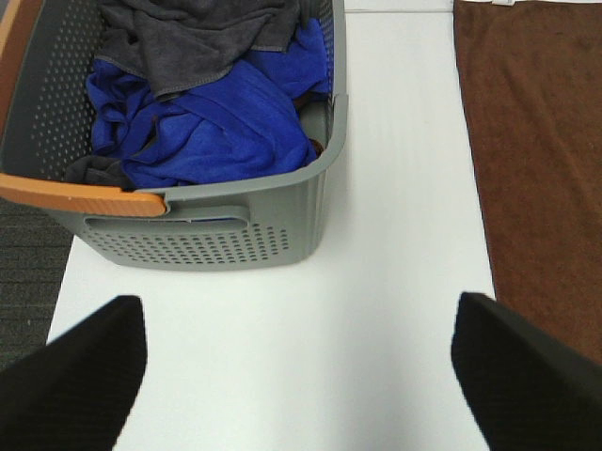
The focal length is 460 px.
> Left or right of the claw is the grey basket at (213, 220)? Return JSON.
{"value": "left"}
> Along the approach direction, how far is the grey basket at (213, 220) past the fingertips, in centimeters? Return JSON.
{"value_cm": 23.3}
